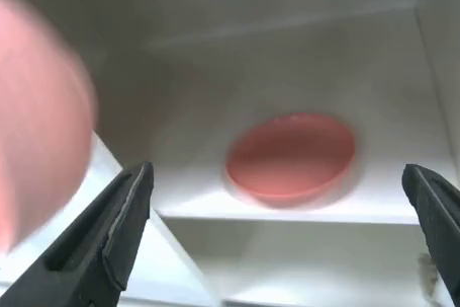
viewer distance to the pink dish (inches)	17
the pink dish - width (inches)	7
